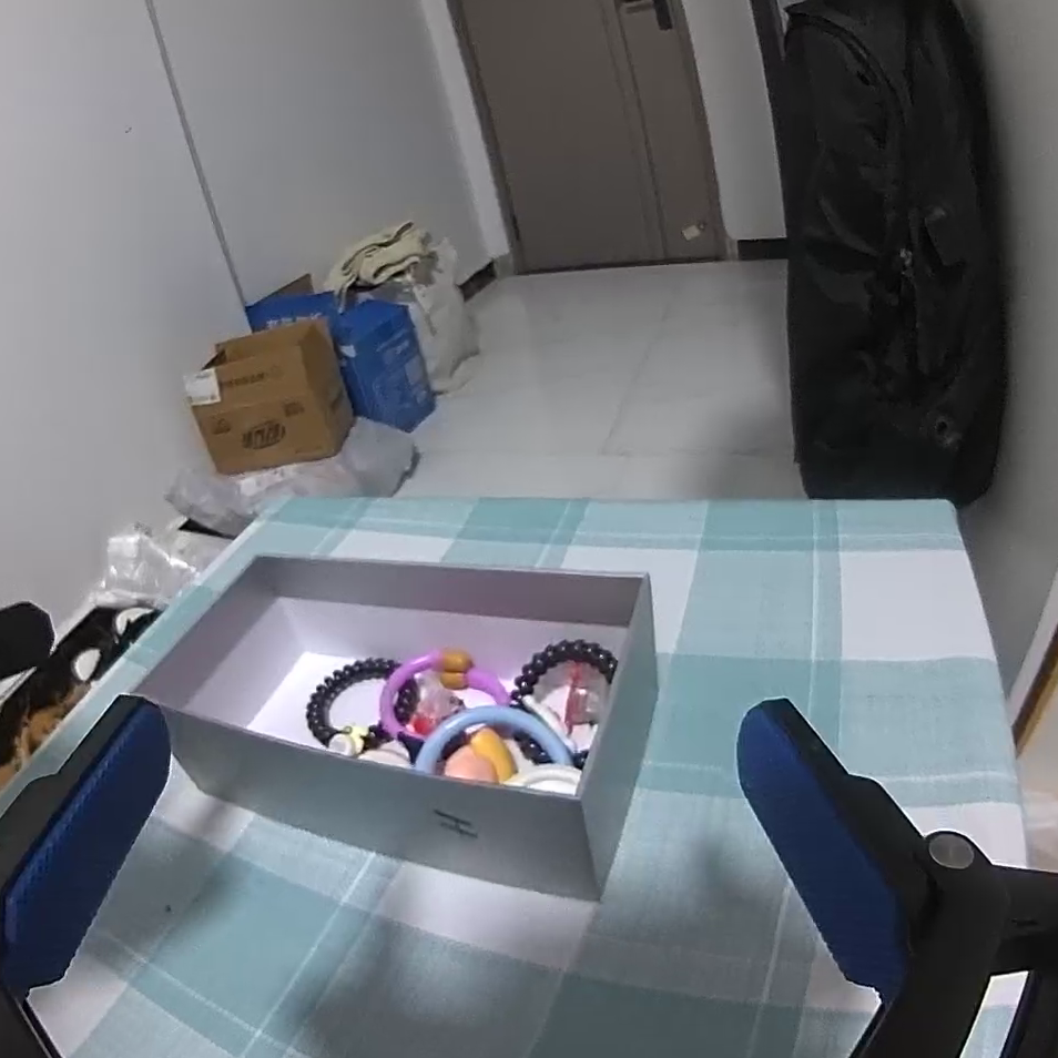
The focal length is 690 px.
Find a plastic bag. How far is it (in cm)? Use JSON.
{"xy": [375, 461], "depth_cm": 129.8}
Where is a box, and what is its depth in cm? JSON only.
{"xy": [233, 687], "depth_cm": 29.3}
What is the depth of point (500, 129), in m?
2.31
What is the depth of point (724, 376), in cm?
145.8
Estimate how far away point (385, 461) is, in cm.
131.3
